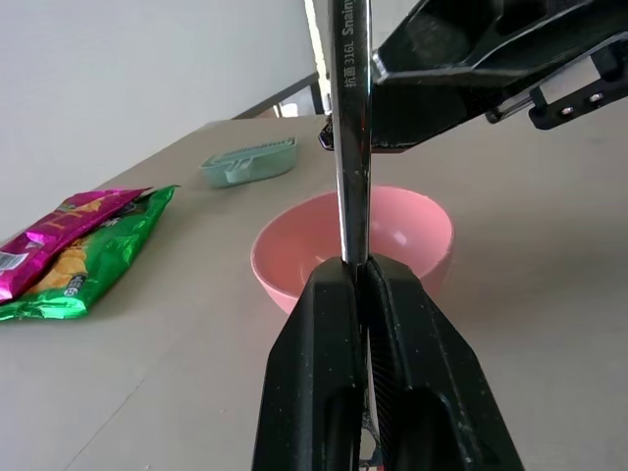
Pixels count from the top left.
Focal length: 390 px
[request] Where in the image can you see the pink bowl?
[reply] (293, 264)
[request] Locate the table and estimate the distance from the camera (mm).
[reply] (148, 392), 249 millimeters
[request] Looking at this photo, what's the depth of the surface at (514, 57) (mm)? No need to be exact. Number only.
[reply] 84
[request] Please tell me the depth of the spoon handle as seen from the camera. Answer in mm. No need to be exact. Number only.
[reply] 82
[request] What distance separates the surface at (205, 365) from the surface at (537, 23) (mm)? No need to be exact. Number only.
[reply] 250
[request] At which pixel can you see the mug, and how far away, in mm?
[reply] Not in the image.
